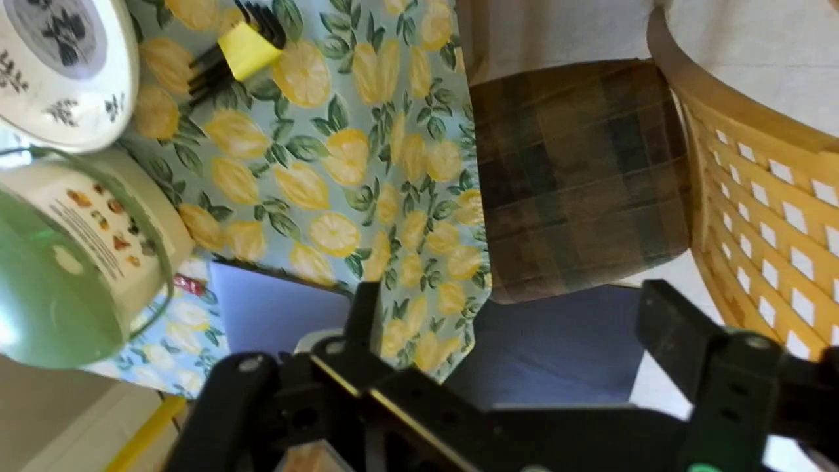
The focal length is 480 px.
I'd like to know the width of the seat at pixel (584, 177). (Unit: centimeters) Around 34.9 cm.
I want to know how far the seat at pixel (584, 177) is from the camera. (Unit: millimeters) Around 844 mm.
